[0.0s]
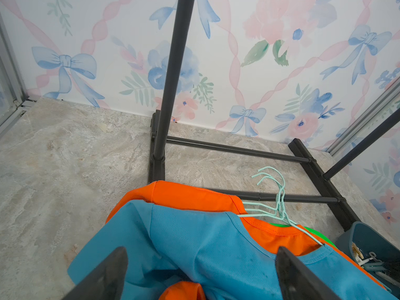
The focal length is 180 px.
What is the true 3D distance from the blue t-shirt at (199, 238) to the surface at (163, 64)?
45.0 cm
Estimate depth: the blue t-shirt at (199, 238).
21.4 cm
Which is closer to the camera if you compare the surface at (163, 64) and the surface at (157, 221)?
the surface at (157, 221)
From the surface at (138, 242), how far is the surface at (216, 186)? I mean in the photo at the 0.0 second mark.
27.3 cm
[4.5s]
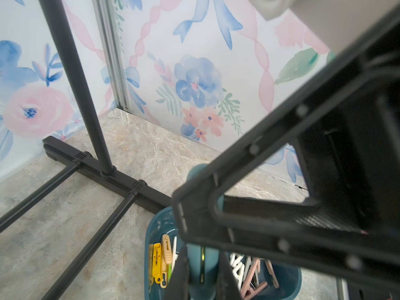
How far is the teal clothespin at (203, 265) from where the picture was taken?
7.9 cm
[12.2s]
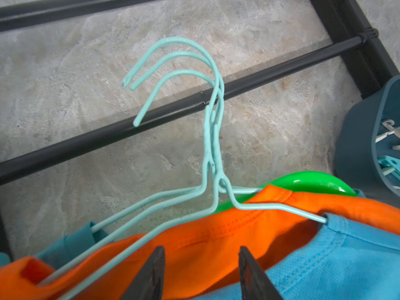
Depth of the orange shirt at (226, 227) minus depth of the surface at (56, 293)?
3.3 cm
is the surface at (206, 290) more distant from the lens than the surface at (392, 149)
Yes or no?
no
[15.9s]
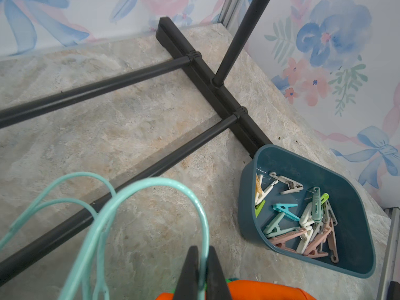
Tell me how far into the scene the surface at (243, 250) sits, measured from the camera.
28.4 cm
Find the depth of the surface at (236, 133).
37.9 cm
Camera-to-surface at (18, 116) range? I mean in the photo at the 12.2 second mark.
20.5 cm
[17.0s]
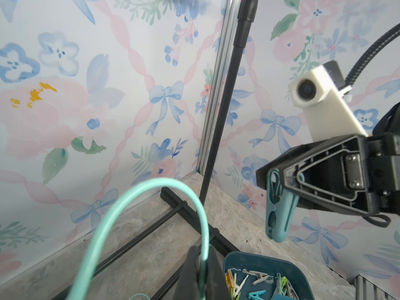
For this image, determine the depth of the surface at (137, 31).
44.3 cm
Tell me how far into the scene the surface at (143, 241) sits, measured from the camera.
56.5 cm
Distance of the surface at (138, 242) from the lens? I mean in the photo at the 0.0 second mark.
21.3 cm
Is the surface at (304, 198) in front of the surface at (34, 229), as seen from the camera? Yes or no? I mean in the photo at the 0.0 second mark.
no
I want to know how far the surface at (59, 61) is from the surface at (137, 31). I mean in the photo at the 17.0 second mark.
18.7 cm
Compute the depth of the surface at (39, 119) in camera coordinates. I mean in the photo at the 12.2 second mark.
20.8 cm
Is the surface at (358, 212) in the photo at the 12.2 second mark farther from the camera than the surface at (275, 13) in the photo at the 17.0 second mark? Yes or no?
no
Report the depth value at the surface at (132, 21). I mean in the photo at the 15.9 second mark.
40.1 cm
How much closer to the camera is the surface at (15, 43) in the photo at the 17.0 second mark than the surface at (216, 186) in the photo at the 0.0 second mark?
15.5 cm
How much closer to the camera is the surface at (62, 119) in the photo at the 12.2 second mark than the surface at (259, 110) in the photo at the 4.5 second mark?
25.9 cm
